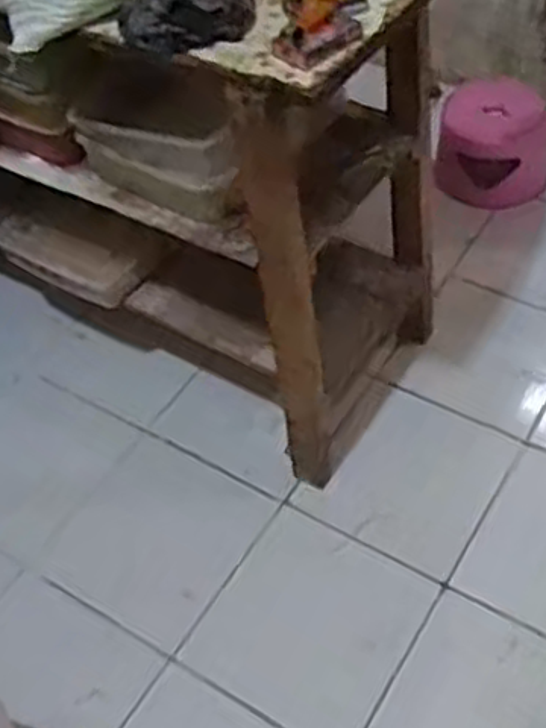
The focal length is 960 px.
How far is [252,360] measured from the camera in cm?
157.6

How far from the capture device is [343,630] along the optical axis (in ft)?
4.848

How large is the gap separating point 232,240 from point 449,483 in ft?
1.853

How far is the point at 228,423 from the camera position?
1756 millimetres

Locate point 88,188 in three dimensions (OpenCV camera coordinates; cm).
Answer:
(-28.7, -27.4, 150.6)

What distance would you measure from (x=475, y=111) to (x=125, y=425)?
0.962m

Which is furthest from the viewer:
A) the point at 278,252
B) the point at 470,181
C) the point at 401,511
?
the point at 470,181

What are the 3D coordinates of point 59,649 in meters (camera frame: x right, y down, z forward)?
(-0.317, 0.425, 1.530)

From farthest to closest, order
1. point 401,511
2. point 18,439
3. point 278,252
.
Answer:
point 18,439
point 401,511
point 278,252

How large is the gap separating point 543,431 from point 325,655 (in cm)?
52.9

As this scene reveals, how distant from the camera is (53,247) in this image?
68.18 inches

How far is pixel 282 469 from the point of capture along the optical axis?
5.444 feet

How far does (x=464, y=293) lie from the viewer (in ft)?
6.187

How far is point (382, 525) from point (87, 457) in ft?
1.791

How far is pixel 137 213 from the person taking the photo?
1462 millimetres

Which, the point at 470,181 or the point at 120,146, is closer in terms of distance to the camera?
the point at 120,146

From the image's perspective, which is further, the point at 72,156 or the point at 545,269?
the point at 545,269

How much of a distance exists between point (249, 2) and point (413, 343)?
2.563ft

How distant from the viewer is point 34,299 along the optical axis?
2.039 metres

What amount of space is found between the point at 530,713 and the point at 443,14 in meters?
1.498

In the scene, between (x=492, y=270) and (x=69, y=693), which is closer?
(x=69, y=693)

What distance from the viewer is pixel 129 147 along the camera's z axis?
1376mm

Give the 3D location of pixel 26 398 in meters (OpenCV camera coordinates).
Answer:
(-0.462, 0.061, 1.871)
